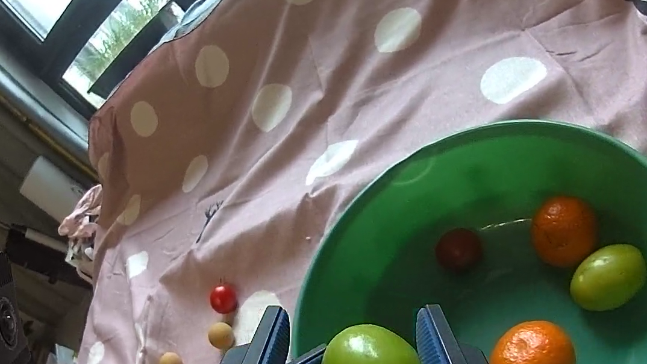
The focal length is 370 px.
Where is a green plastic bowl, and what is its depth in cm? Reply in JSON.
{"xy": [643, 354], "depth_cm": 13.7}
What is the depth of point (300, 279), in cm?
32.1
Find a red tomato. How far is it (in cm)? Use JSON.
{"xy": [459, 248], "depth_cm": 23.2}
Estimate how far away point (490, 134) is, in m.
0.20
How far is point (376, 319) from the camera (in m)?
0.24
